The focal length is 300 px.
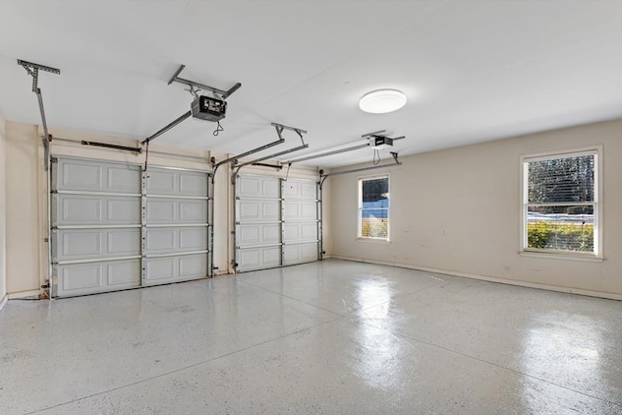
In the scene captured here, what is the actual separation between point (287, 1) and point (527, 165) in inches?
195

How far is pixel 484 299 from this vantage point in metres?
4.26

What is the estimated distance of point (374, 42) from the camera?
2274mm

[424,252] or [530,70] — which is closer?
[530,70]

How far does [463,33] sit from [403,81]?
76 centimetres

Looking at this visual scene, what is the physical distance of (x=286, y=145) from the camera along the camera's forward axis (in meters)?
5.54

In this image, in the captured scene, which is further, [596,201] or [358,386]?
[596,201]

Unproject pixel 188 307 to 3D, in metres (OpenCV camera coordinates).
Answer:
(-1.60, 1.30, 3.94)

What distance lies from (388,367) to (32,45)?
3636 millimetres

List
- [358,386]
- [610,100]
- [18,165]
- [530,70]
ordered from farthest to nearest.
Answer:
[18,165] > [610,100] > [530,70] > [358,386]

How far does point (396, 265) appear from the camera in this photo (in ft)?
22.5

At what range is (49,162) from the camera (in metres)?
4.36

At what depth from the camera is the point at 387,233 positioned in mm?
7121

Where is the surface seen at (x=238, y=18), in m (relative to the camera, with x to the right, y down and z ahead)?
(-0.48, -1.24, 1.99)

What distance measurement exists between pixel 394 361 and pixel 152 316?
2.80 metres

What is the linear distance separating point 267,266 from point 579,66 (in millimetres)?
5885

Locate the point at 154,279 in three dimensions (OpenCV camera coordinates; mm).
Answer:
(-2692, 1246, 5218)

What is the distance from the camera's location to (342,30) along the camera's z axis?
2125 millimetres

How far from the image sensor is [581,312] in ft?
12.1

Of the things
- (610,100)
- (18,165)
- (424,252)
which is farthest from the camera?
(424,252)

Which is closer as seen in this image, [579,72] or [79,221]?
[579,72]

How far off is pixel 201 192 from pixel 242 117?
2410 millimetres

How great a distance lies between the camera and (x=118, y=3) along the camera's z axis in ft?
5.99
